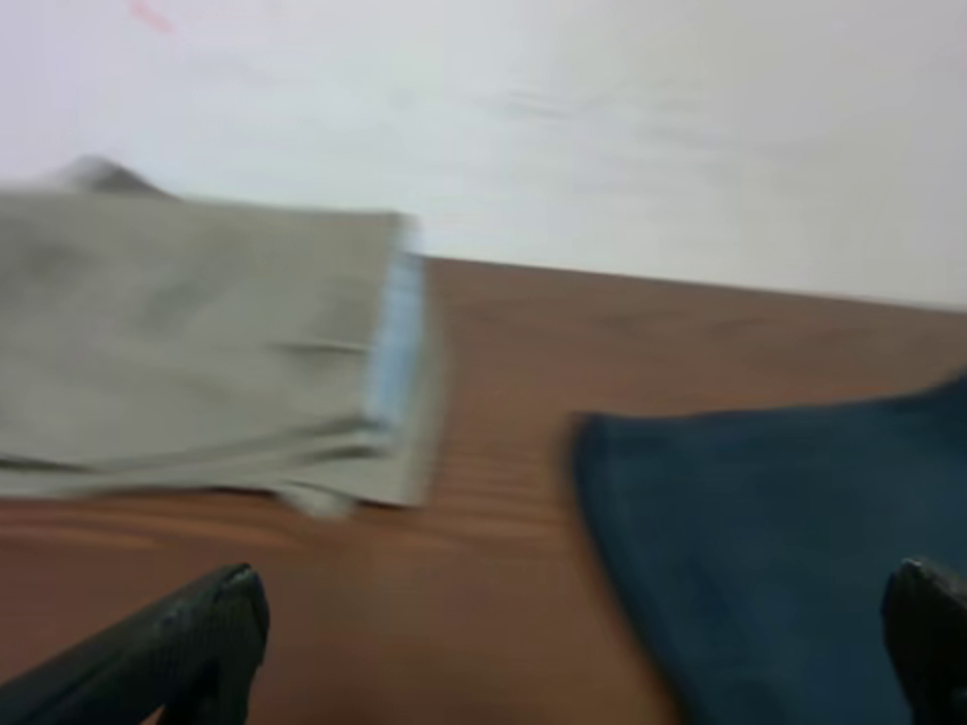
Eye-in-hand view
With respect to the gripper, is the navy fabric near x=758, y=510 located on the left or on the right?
right
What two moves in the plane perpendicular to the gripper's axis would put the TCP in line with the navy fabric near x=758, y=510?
right by 0.101 m and down by 0.161 m
